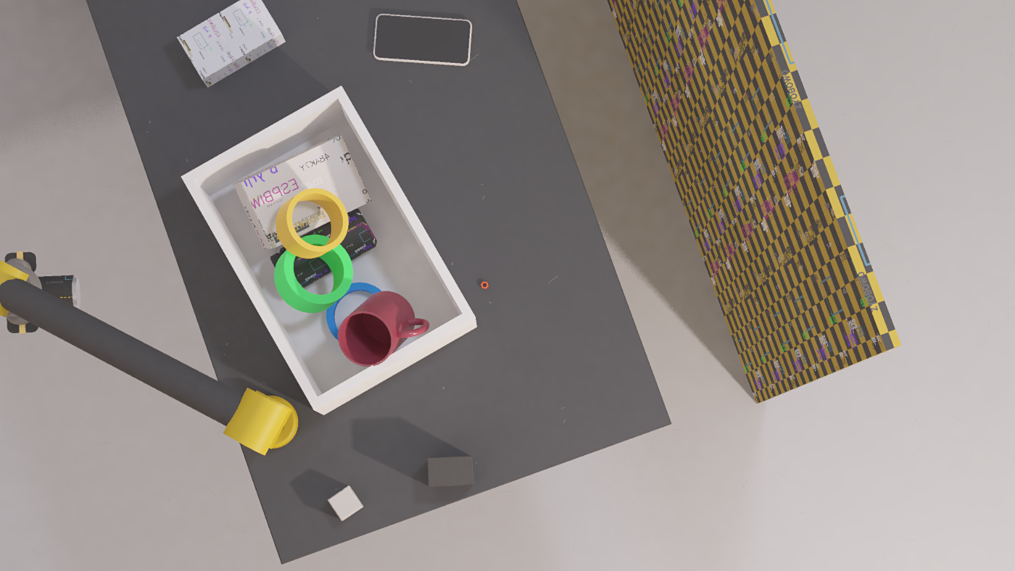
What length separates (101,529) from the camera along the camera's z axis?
410.2 cm

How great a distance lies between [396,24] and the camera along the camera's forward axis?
3.296 m

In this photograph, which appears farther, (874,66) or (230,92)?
(874,66)

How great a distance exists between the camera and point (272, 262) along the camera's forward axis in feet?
10.529

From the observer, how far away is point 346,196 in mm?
3189

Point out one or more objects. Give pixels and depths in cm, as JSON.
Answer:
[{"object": "phone", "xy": [423, 40], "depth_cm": 329.4}]

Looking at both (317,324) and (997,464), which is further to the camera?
(997,464)

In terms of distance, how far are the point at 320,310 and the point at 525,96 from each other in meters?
0.455

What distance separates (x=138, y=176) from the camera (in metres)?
4.169

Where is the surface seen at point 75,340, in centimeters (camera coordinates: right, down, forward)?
(-55.2, 7.0, 281.3)

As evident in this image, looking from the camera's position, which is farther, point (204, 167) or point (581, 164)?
point (581, 164)

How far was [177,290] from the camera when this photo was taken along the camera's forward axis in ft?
13.606

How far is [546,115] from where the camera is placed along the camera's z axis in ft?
10.799

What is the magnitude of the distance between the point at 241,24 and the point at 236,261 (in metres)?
0.378

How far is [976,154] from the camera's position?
13.698 feet

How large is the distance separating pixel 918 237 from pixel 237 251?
1.528 m

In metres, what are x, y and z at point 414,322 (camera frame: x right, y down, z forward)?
(-0.132, 0.053, 3.134)

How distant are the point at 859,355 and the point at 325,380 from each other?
80.7 cm
